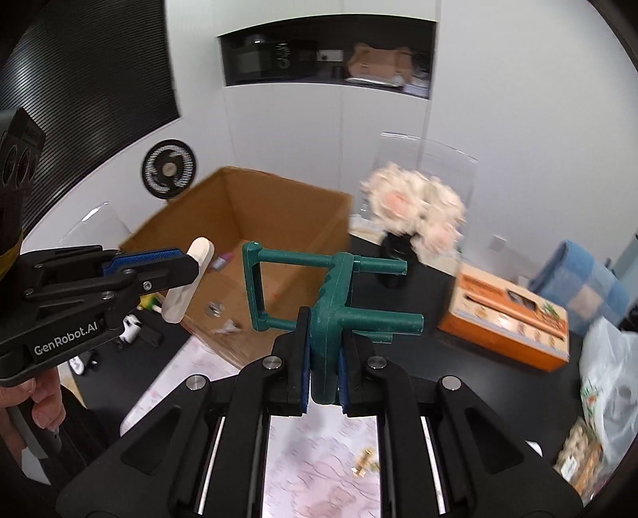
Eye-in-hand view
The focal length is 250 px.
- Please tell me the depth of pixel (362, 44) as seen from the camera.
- Roughly 100.2 centimetres from the viewpoint.
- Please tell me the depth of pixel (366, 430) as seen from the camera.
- Roughly 31.7 centimetres from the viewpoint.
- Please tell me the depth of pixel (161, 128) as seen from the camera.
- Roughly 105.0 centimetres from the viewpoint.
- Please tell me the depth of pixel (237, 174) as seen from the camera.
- Roughly 44.8 centimetres from the viewpoint.
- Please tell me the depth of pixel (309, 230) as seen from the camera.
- Roughly 45.8 centimetres from the viewpoint.
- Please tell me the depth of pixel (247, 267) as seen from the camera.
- Roughly 14.3 centimetres from the viewpoint.
